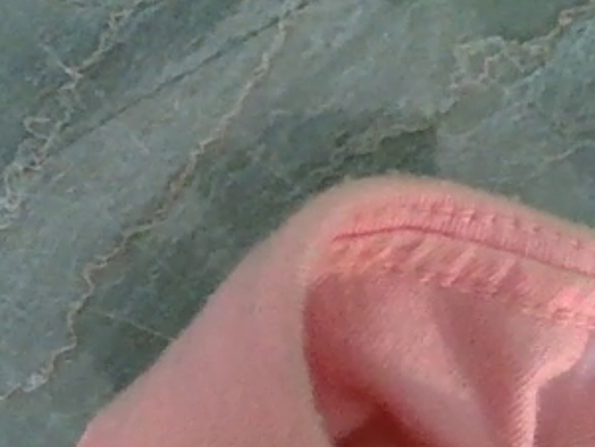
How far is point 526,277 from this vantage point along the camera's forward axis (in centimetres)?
8.3

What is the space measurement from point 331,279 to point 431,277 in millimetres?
11

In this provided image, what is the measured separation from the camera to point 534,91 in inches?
3.69

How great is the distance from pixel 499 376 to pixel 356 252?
0.021 metres

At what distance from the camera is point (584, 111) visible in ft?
0.307

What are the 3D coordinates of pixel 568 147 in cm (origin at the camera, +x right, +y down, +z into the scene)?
(3.3, -0.9, 9.4)

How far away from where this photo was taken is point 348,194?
0.085 m

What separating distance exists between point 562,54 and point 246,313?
49mm

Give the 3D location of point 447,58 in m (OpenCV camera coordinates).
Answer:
(0.018, -0.020, 0.094)

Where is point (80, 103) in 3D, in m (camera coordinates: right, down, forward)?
(-0.026, -0.014, 0.095)

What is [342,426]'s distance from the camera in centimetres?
8.7

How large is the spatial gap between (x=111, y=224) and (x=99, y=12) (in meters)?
0.025

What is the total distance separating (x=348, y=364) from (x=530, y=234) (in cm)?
2.5

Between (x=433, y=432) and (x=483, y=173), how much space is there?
32 mm

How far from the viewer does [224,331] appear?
86mm

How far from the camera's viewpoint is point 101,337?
0.315ft

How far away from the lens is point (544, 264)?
0.271 ft

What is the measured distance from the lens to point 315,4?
0.309 feet
